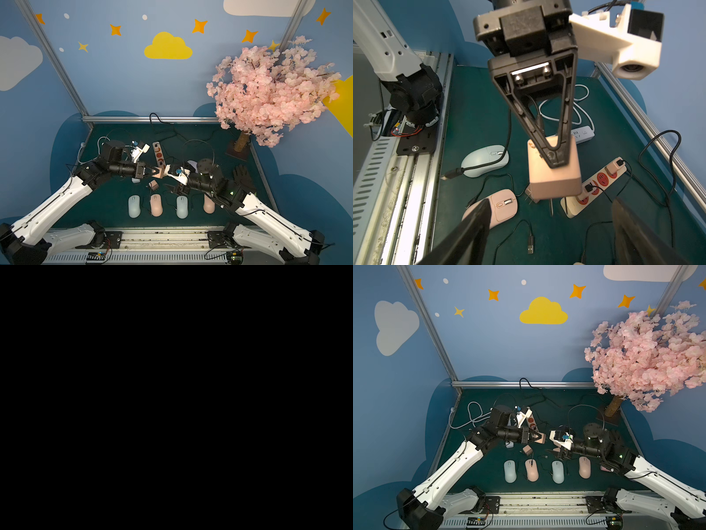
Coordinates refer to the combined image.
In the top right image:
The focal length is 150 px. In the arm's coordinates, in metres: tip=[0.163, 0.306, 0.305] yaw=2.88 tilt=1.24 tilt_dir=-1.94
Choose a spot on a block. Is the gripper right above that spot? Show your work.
Block: pixel (554, 179)
Spot straight below the gripper: (503, 256)
Gap right in the image ≈ 0.005 m
Gap up in the image ≈ 0.022 m
Image right, in the arm's axes = (cos(yaw), sin(yaw)) = (cos(2.88), sin(2.88)) = (-0.966, 0.259)
Image up, in the arm's axes = (-sin(yaw), cos(yaw)) = (-0.259, -0.966)
Move = gap right × image right + gap up × image up = 0.005 × (-0.966, 0.259) + 0.022 × (-0.259, -0.966) = (-0.011, -0.020) m
Goal = tip + move = (0.163, 0.306) + (-0.011, -0.020) = (0.152, 0.286) m
Length of the move = √((-0.011)² + (-0.020)²) = 0.023 m
Lined up (within 0.02 m)? 0.023 ≥ 0.02, so no
